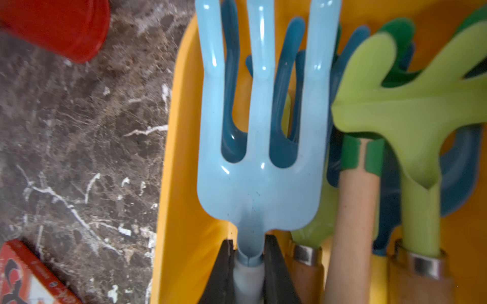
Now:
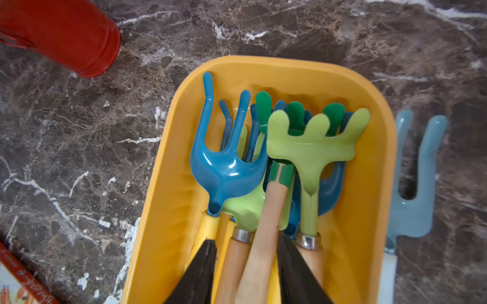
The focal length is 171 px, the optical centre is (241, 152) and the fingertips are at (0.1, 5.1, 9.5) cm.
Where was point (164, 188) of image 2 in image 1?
[184, 193]
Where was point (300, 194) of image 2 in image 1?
[399, 183]
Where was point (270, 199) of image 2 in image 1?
[352, 201]
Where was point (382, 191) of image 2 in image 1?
out of view
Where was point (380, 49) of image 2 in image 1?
out of view
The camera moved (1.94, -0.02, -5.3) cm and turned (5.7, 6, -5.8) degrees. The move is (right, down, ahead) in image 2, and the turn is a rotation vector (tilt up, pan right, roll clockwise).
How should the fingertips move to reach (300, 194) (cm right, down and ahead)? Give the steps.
Same point in image 1: (399, 183)
Lens distortion: small
Corrected for the turn = (399, 183) rotated by (-5.7, -6, 5.8) degrees = (368, 212)
Parallax in x = 368 - 300 = 68 px
Pixels from centre = 368 - 241 = 127 px
Depth = (focal length * move right - pixels from centre * move ahead) / parallax = (171 * 1.94 - 127 * (-5.3)) / 68 = (331.74 - (-673.1)) / 68 = 1004.84 / 68 = 14.8 cm
Right of the camera ~ 5.1 cm
Down from the camera ~ 3.4 cm
From the fingertips = (right, down, depth) - fingertips = (5.1, 3.4, 14.8) - (0.1, 5.1, 9.5) = (5.0, -1.7, 5.3) cm
If I closed now, would that point be between the fingertips? no
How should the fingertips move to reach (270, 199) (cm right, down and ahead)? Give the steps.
Same point in image 1: (352, 201)
Lens distortion: small
Corrected for the turn = (352, 201) rotated by (-5.7, -6, 5.8) degrees = (325, 226)
Parallax in x = 325 - 270 = 55 px
Pixels from centre = 325 - 241 = 84 px
Depth = (focal length * move right - pixels from centre * move ahead) / parallax = (171 * 1.94 - 84 * (-5.3)) / 55 = (331.74 - (-445.2)) / 55 = 776.94 / 55 = 14.1 cm
Right of the camera ~ 2.4 cm
Down from the camera ~ 3.6 cm
From the fingertips = (right, down, depth) - fingertips = (2.4, 3.6, 14.1) - (0.1, 5.1, 9.5) = (2.3, -1.5, 4.6) cm
If I closed now, would that point be between the fingertips? no
